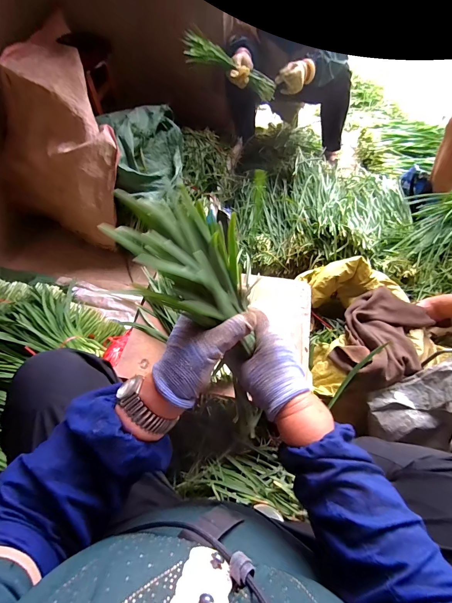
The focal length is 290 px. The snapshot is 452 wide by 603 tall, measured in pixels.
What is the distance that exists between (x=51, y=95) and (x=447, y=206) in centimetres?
124.3

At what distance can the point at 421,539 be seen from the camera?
0.906 feet

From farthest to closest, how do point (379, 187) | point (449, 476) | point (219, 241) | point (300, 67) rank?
point (379, 187) > point (300, 67) > point (449, 476) > point (219, 241)

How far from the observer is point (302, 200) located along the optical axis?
1155 millimetres

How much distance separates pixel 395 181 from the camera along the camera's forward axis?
4.149 feet

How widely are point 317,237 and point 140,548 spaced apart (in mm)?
982

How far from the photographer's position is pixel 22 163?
1.110 meters

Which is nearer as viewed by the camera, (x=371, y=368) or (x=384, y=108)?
(x=371, y=368)

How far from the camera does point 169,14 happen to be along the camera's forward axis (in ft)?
3.879

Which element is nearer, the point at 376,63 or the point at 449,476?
the point at 449,476

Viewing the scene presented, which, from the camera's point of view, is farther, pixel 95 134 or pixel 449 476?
pixel 95 134

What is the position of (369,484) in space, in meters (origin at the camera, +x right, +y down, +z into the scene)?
(0.146, 0.186, 0.295)

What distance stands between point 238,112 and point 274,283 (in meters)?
1.026

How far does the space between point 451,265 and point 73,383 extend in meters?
1.216

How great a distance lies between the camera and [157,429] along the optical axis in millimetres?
315

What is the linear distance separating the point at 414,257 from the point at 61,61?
1427 millimetres

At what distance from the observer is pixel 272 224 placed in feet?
3.881

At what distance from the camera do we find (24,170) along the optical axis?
1125 mm

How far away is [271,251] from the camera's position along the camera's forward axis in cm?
108.8

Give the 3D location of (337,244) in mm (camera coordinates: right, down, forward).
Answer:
(388, -200, 1014)

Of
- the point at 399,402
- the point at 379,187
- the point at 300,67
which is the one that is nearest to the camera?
the point at 399,402

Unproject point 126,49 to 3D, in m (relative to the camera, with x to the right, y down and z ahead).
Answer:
(-0.429, -1.083, 1.251)

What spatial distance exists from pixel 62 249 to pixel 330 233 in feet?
3.787
